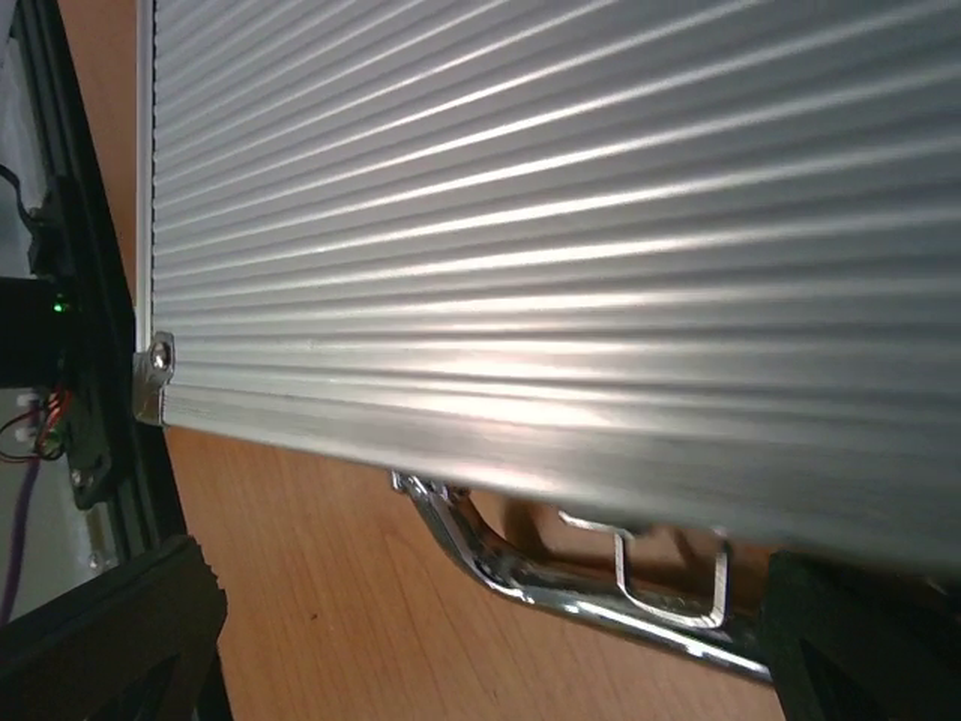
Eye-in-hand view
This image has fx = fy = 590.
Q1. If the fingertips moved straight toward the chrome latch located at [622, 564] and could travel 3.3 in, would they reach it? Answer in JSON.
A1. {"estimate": true}

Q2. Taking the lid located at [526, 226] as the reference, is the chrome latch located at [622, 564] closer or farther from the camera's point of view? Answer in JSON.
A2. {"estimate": "farther"}

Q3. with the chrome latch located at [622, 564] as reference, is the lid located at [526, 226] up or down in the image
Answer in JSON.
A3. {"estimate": "up"}

